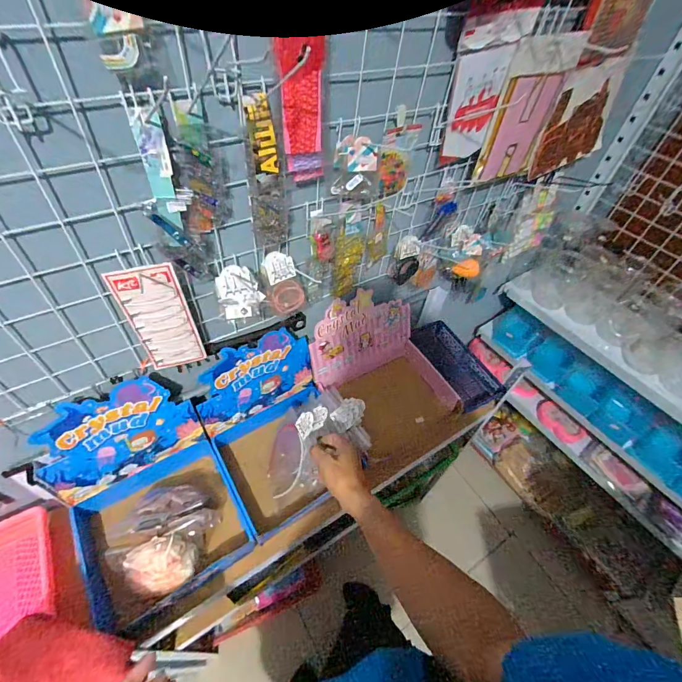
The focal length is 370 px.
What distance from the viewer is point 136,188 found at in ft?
1.449

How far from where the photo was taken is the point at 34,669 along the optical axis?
429mm

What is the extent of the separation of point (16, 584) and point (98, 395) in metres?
0.357

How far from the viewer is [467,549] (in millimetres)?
1437

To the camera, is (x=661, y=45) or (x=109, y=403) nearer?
(x=109, y=403)

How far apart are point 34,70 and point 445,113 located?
516 millimetres

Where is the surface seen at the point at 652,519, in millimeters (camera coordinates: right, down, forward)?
(946, 542, 1119)

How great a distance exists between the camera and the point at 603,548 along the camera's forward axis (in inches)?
49.36

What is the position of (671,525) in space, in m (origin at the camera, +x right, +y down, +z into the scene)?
(0.972, 0.542, 1.081)

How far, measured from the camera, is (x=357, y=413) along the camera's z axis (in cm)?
74.6

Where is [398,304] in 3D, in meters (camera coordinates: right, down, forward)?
(0.137, -0.087, 0.871)

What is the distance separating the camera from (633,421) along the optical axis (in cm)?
104.0

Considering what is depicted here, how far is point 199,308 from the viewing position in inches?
24.03

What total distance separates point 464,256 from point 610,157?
1.854ft

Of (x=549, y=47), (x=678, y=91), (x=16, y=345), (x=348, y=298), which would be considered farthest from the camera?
(x=678, y=91)

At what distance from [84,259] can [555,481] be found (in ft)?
5.175

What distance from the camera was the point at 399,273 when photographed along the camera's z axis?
2.584 ft

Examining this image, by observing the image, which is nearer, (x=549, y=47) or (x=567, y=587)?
(x=549, y=47)

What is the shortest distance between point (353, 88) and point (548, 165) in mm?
533

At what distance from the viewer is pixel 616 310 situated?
1.034 m

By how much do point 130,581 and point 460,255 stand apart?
839 millimetres

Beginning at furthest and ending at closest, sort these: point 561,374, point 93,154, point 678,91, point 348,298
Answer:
point 561,374 > point 678,91 > point 348,298 > point 93,154

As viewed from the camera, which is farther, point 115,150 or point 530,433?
point 530,433
